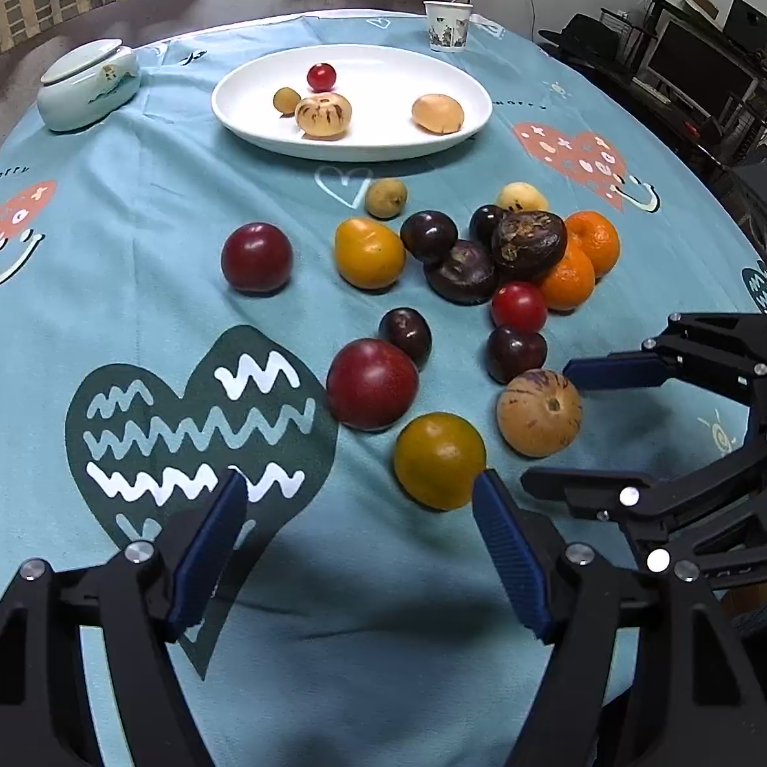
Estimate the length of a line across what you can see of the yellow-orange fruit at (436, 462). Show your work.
Actual size ≈ 4.0 cm
Edge pixels: (418, 503), (458, 415)
Size in the image = √((458 - 418)² + (503 - 415)²) = 97 px
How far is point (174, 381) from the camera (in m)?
0.183
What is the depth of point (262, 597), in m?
0.143
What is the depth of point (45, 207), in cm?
23.9
